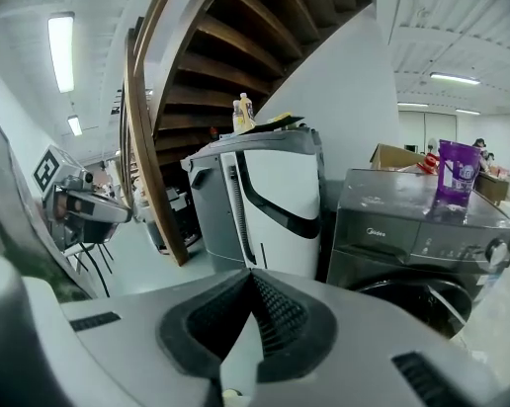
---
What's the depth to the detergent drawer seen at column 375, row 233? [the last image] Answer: 31.5 cm
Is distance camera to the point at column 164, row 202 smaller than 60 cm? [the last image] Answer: no
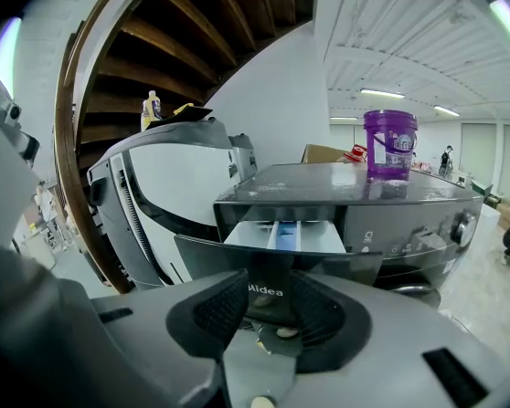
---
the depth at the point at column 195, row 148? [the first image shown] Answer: 171.1 cm
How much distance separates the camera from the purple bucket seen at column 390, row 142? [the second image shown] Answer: 24.8 cm
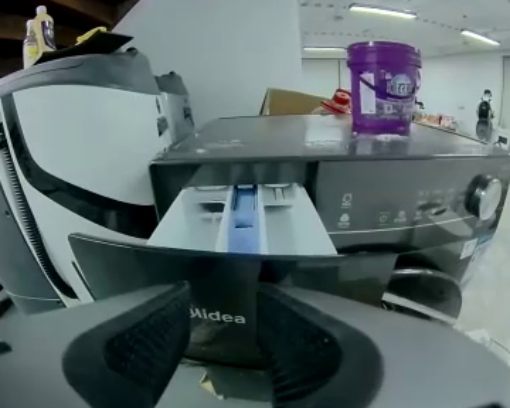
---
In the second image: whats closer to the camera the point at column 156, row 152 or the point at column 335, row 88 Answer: the point at column 156, row 152
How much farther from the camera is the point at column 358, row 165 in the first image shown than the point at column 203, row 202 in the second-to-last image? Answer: 94.7 cm
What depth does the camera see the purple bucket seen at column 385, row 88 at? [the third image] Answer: 37.2 cm
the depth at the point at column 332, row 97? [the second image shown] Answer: 326.7 cm
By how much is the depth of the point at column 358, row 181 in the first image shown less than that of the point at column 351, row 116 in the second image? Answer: 330.6 cm
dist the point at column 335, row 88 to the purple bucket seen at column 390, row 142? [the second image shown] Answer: 431.6 cm
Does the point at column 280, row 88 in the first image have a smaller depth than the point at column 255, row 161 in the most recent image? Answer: no
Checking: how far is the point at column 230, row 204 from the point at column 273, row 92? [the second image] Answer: 165.4 cm
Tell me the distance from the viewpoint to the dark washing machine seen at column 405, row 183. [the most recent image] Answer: 24.2 cm
